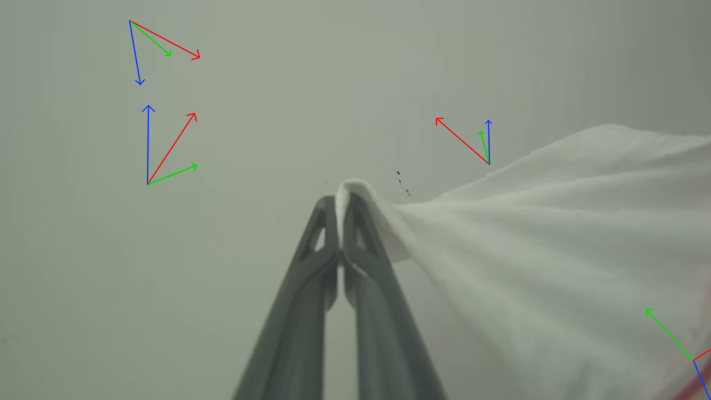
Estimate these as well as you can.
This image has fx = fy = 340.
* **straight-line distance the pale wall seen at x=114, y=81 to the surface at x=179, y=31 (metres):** 0.098
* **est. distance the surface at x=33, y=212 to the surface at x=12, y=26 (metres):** 0.226
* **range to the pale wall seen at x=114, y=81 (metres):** 0.393
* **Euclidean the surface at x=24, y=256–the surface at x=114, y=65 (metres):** 0.244
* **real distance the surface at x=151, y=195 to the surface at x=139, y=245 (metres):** 0.062
